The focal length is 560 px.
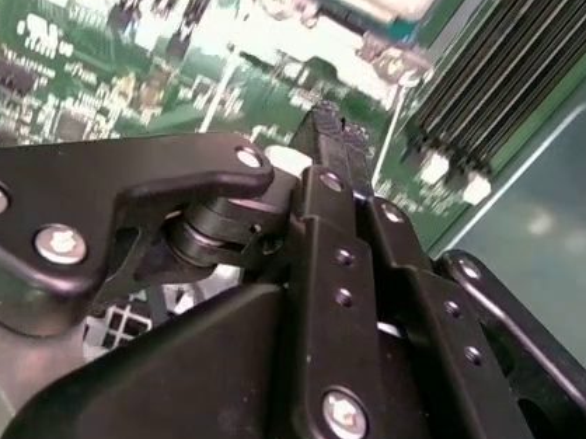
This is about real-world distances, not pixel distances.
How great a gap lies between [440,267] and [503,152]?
0.399 feet

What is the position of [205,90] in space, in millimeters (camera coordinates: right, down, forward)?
(-33, -49, 210)

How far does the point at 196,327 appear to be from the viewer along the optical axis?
75 mm

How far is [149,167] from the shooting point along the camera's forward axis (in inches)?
3.70

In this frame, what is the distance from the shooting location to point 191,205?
104mm

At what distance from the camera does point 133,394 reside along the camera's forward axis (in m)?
0.061

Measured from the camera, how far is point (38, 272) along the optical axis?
0.066 metres

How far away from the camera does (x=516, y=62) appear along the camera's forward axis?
199 millimetres

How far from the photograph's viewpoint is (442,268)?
0.119 m

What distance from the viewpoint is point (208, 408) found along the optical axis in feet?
0.211

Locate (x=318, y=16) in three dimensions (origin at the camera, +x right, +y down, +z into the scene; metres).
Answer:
(0.009, -0.069, 0.187)

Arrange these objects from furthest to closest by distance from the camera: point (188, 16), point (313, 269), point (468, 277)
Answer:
point (188, 16) → point (468, 277) → point (313, 269)

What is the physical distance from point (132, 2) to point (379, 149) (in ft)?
0.355

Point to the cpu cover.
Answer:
[386,49]

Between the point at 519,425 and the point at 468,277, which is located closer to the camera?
the point at 519,425

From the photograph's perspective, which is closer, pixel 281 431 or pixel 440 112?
pixel 281 431

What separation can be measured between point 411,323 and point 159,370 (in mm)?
46

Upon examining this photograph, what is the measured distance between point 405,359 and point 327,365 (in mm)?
25
